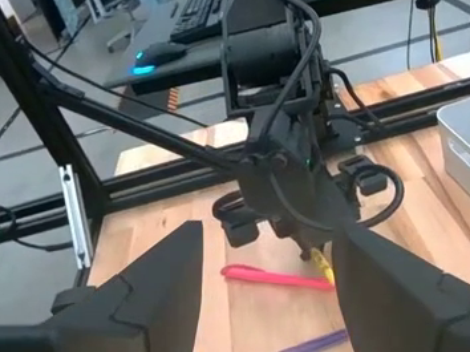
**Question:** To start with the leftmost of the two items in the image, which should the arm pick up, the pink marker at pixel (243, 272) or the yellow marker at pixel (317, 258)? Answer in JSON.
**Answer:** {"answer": "the pink marker"}

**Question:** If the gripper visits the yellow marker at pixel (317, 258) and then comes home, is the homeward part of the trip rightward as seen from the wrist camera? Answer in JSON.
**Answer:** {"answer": "no"}

